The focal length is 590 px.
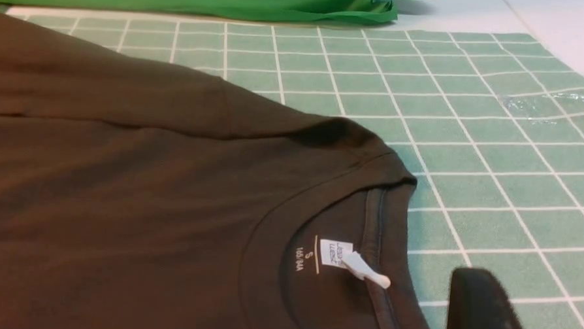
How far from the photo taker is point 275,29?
0.627 metres

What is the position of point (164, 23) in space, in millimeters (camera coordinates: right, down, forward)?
(-130, -145, 619)

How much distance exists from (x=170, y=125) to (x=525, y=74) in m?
0.359

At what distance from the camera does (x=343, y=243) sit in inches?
13.71

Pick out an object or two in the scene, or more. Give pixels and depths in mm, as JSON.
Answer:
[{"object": "collar", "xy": [387, 224], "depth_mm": 368}]

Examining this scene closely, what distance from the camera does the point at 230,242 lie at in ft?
1.131

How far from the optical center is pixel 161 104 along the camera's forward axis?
0.469 m

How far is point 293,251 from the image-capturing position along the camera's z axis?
1.129 feet

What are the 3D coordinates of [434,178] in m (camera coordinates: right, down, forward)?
(0.104, 0.010, 0.427)

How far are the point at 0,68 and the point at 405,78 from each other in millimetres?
347

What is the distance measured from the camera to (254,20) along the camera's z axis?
0.642 metres

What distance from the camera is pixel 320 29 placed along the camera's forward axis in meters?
0.639

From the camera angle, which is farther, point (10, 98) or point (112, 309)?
point (10, 98)

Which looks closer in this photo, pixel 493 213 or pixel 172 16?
pixel 493 213

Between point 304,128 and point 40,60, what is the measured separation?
0.749ft

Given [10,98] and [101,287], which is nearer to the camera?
[101,287]

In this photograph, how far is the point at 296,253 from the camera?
0.343 metres

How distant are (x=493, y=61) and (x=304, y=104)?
0.753 ft
